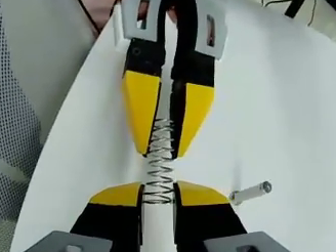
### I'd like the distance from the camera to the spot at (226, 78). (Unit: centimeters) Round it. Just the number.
30

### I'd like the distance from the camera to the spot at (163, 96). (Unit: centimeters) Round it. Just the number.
27

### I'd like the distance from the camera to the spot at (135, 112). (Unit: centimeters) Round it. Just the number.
12

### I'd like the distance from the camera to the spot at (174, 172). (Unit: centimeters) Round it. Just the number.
22

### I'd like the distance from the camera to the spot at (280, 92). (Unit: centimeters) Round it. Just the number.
32

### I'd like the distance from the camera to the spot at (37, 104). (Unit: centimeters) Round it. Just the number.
22

